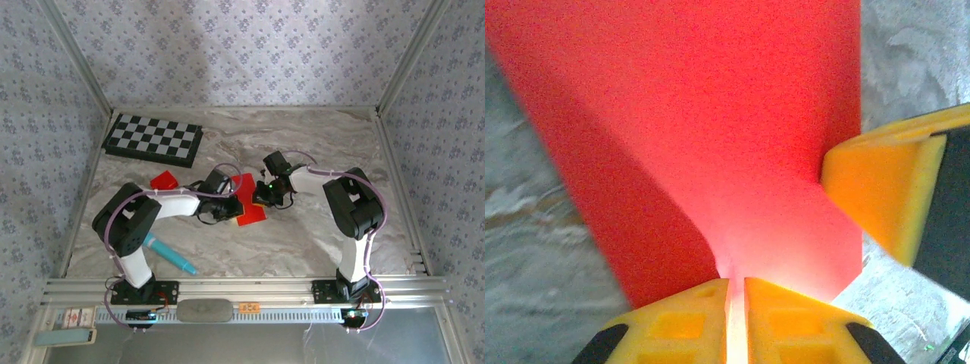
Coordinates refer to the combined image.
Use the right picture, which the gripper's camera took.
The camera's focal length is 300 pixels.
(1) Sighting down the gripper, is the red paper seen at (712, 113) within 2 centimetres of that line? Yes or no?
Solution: no
